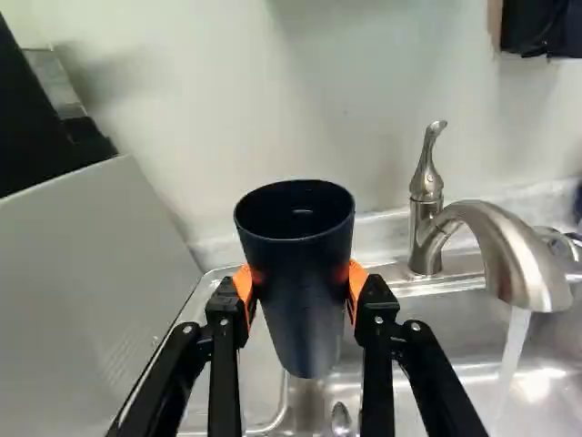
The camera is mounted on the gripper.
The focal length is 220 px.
**How far back from the lens is pixel (356, 381)? Give it in centimeters.**
46.1

**How far off is pixel (189, 379) from whoever took this picture? Give it in centimeters.**
11.4

**Give the depth of pixel (479, 45) relative to the camera. Give it in centimeters.**
33.0

**Need the closer of pixel (97, 381) and pixel (528, 312) to the camera.**
pixel (528, 312)

